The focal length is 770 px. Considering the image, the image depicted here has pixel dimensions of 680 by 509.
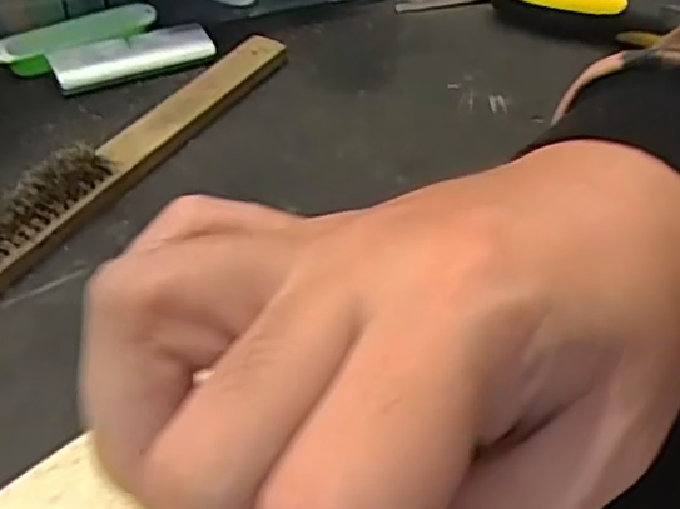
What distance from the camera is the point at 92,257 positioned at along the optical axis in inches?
12.49

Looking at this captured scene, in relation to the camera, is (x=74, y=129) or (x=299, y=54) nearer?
(x=74, y=129)

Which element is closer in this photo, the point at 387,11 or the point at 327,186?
the point at 327,186

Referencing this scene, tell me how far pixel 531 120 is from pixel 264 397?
0.302m

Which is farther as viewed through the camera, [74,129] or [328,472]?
[74,129]

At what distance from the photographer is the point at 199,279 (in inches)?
6.00

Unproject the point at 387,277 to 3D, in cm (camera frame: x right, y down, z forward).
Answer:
(0.9, 0.4, 14.1)

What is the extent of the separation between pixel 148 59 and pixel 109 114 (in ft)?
0.136

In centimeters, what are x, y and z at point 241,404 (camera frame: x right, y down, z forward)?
(-1.6, 2.4, 13.1)

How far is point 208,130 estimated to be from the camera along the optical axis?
0.370m

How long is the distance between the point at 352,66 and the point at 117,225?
0.162 meters

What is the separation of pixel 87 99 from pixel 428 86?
0.173 meters

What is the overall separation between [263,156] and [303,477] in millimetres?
255

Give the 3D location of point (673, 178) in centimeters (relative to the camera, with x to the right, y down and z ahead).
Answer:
(8.3, -1.9, 18.3)

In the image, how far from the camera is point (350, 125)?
379 mm

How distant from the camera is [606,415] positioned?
15.0 cm

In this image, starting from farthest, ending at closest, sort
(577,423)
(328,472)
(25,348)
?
(25,348) > (577,423) > (328,472)

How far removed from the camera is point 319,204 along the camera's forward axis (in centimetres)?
34.9

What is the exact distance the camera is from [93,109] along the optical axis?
0.386 metres

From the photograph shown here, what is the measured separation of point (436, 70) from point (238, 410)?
32.5 cm

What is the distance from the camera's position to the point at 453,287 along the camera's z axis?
0.442 feet

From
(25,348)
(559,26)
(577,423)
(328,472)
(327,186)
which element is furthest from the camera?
(559,26)

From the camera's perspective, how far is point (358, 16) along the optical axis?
466 mm
